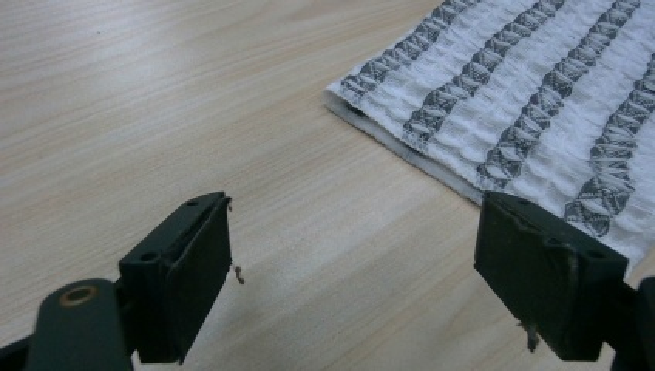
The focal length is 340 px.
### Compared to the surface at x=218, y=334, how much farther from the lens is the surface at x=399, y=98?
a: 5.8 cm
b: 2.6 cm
a

